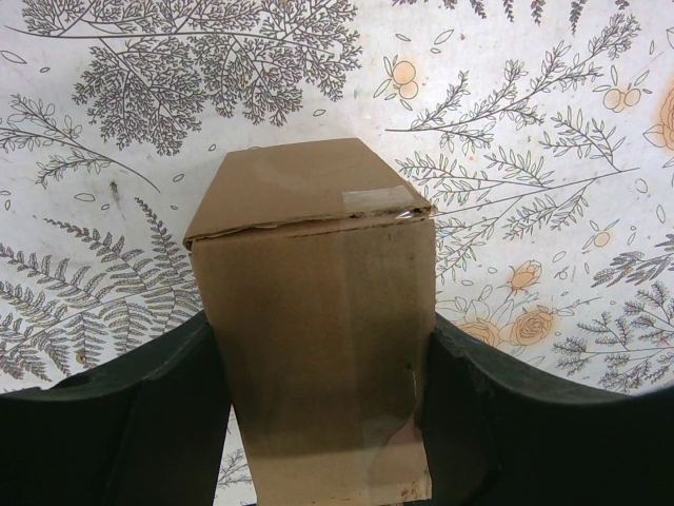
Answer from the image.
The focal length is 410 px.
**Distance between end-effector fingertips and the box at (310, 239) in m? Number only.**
0.054

